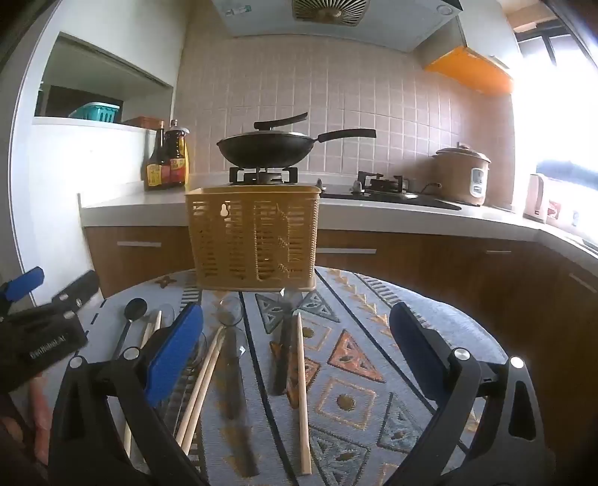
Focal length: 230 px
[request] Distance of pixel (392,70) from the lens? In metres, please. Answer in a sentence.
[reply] Looking through the camera, pixel (392,70) is about 0.815 m away.
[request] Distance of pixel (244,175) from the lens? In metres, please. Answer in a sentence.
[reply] Looking through the camera, pixel (244,175) is about 0.715 m away.
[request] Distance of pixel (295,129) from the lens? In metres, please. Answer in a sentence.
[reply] Looking through the camera, pixel (295,129) is about 0.919 m away.
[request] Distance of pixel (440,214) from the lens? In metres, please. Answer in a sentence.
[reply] Looking through the camera, pixel (440,214) is about 0.440 m away.
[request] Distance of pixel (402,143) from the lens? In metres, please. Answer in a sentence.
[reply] Looking through the camera, pixel (402,143) is about 0.939 m away.
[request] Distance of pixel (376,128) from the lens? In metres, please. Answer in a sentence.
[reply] Looking through the camera, pixel (376,128) is about 0.919 m away.
